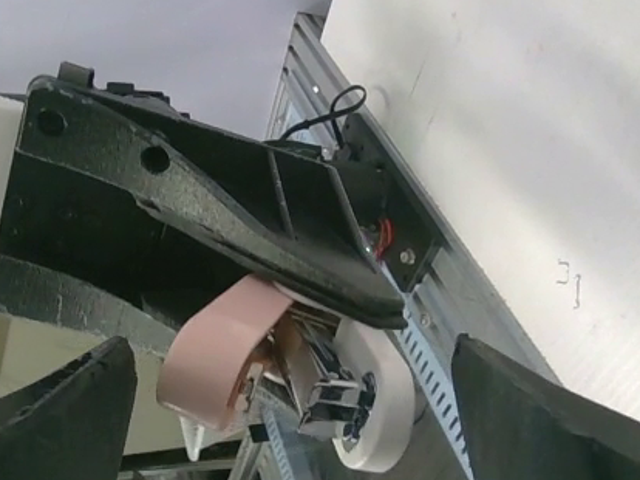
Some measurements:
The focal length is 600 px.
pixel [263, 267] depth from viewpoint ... 16.3 centimeters
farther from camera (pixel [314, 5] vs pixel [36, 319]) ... pixel [314, 5]
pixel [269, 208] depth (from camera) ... 19.2 centimeters
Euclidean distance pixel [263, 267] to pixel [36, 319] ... 8.5 centimeters
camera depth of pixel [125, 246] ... 20.5 centimeters
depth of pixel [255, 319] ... 14.6 centimeters
